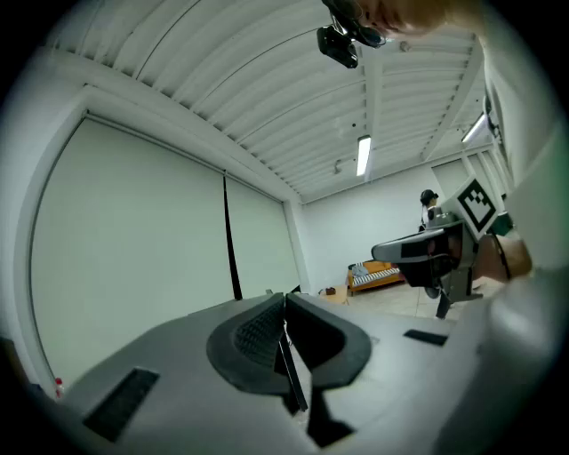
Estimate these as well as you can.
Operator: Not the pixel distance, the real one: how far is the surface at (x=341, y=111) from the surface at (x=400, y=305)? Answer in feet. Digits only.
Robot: 10.7
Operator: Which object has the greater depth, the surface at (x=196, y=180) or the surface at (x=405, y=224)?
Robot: surface at (x=405, y=224)
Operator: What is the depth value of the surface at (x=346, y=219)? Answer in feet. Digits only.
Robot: 12.5
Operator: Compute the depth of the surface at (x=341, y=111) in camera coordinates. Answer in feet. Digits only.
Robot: 4.8
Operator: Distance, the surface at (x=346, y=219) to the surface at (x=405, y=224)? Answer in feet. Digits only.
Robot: 6.0
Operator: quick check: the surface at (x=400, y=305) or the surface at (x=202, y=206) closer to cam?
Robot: surface at (x=202, y=206)
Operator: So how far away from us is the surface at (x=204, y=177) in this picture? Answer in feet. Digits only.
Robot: 4.8
